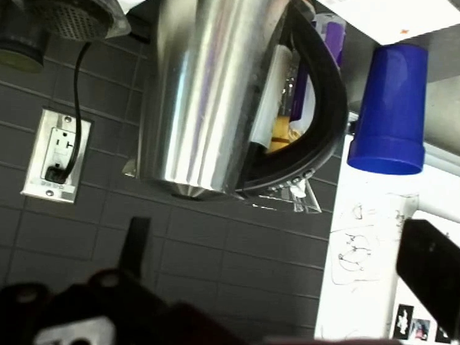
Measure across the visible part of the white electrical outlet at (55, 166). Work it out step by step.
Physical size ≈ 11.2 cm
Endpoints: (47, 199), (68, 115)
Size in the image = √((68 - 47)² + (199 - 115)²) = 87 px
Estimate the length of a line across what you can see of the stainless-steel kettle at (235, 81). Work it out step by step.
Physical size ≈ 20.0 cm
Endpoints: (147, 73), (344, 91)
Size in the image = √((344 - 147)² + (91 - 73)²) = 198 px
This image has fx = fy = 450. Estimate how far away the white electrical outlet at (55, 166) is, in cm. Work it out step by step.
Depth = focal length · physical size / size in the image = 450 · 11.2 / 87 = 57.9 cm
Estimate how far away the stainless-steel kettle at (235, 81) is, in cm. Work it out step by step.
Depth = focal length · physical size / size in the image = 450 · 20.0 / 198 = 45.5 cm
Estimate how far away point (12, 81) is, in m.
0.555
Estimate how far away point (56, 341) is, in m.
0.107
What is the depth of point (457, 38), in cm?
52.8
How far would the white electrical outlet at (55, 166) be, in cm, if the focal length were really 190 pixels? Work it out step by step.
Depth = focal length · physical size / size in the image = 190 · 11.2 / 87 = 24.5 cm
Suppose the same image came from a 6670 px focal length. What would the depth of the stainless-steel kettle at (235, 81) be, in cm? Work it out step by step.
Depth = focal length · physical size / size in the image = 6670 · 20.0 / 198 = 673.7 cm
